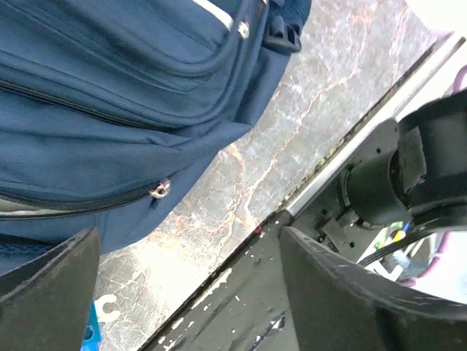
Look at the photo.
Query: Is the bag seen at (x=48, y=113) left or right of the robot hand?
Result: left
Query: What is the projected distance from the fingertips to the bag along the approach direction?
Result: about 0.063 metres
